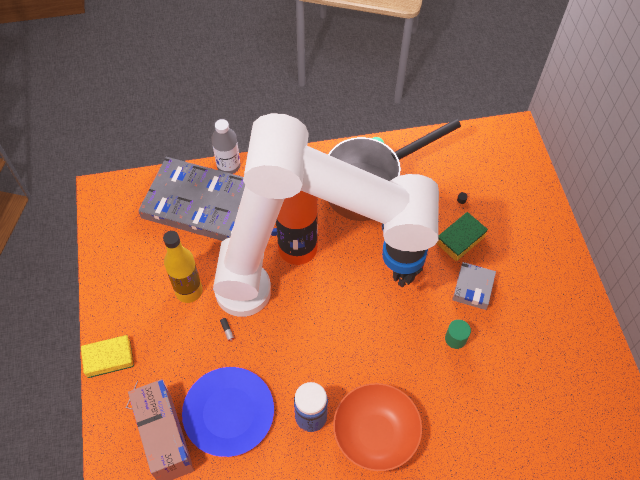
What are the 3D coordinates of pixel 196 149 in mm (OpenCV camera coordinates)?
(-456, -334, 2745)

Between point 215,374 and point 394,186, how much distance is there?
1.848 feet

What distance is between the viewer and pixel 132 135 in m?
2.776

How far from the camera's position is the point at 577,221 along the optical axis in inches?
67.27

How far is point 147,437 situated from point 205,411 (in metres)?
0.149

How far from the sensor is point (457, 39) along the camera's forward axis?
303.0 cm

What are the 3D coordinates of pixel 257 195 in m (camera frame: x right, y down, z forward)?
(-0.103, -0.073, 1.221)

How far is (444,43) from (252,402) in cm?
200.1

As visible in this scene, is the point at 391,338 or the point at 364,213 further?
the point at 391,338

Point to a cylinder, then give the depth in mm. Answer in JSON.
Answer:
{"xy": [457, 334], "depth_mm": 1519}

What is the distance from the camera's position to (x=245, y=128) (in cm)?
279.5

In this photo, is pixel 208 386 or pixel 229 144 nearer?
pixel 208 386

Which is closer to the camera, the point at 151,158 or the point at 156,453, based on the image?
the point at 156,453

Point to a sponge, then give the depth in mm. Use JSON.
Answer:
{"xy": [461, 236], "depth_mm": 1655}

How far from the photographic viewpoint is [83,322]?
5.190ft

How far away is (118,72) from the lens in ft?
9.618

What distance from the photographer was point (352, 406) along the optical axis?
1472 millimetres

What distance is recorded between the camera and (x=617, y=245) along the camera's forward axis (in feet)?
5.055

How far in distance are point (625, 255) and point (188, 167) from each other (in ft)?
3.216
